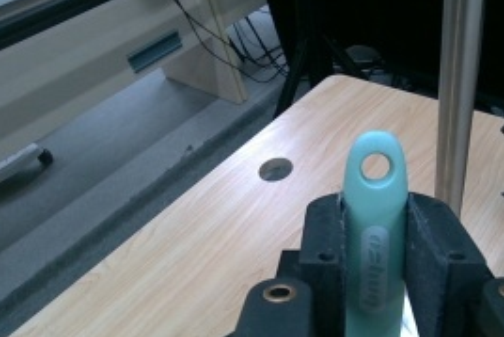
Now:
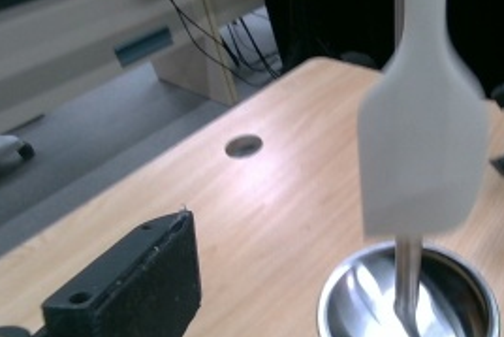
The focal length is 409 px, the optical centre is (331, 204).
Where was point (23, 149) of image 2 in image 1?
[42, 156]
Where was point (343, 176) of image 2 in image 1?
hidden
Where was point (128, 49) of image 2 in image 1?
[141, 56]
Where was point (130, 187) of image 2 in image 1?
[177, 213]
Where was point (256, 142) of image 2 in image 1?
[286, 164]
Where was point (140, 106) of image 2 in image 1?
[151, 107]
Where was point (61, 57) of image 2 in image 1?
[78, 68]
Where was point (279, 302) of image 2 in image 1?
hidden
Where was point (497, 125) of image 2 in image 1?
out of view
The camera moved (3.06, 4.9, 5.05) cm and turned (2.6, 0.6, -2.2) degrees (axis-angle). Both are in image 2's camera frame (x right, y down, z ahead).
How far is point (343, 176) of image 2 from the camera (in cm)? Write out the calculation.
Same point in image 1: hidden, so can't triangulate
Depth by eye ≈ 46.1 cm
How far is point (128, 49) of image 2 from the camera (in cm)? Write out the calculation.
Same point in image 1: (141, 56)
Lens distortion: small
With the camera's turn undone = (141, 56) rotated by (-2.6, -0.6, 2.2) degrees = (144, 69)
Parallax in y = 69 - 49 = 20 px
Pixels from centre = 69 - 204 = -135 px
Depth = (focal length × move down - pixels from centre × move ahead) / parallax = (409 × 4.9 - (-135) × 5.05) / 20 = (2004.1 - (-681.75)) / 20 = 2685.85 / 20 = 134.3 cm
